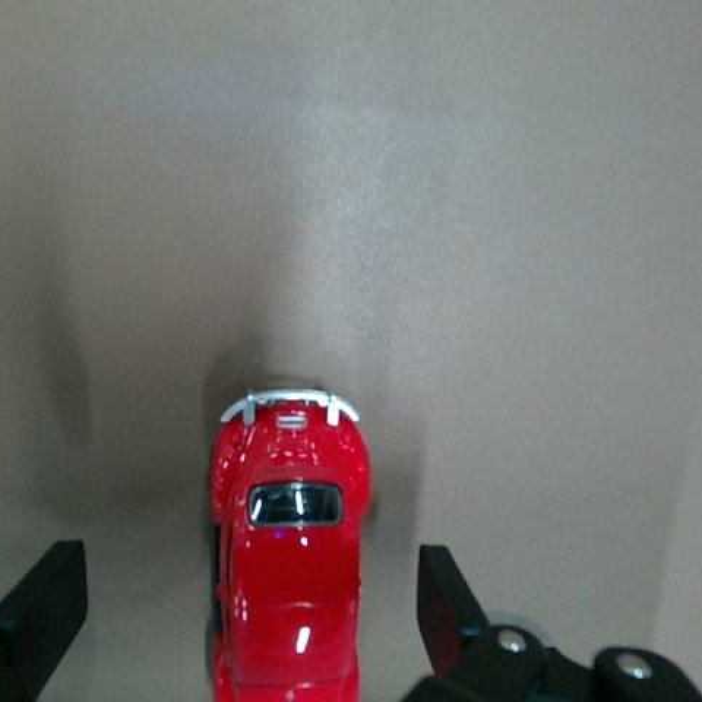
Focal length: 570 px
Measured from the camera, the car located at column 288, row 474 is 146 mm away.
Taken left-right from the claw, the car located at column 288, row 474 is located 9 mm to the right.
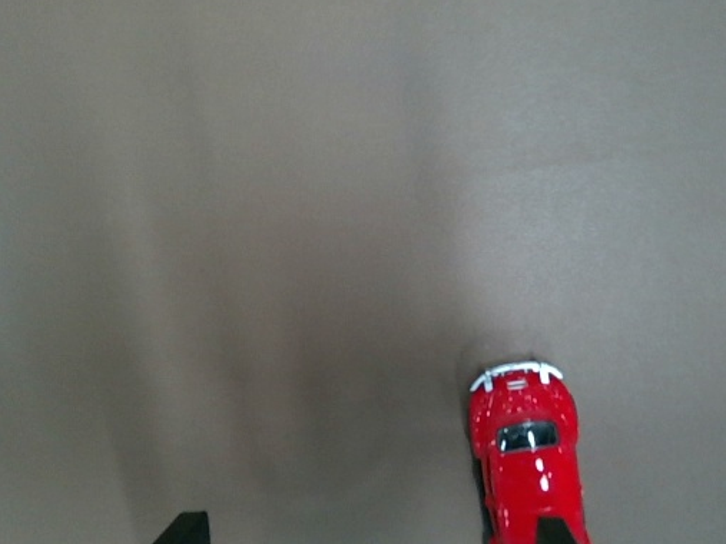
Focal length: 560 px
Measured from the camera, the car located at column 523, row 425 is 223 mm away.
Taken left-right from the claw, the car located at column 523, row 425 is located 55 mm to the right.
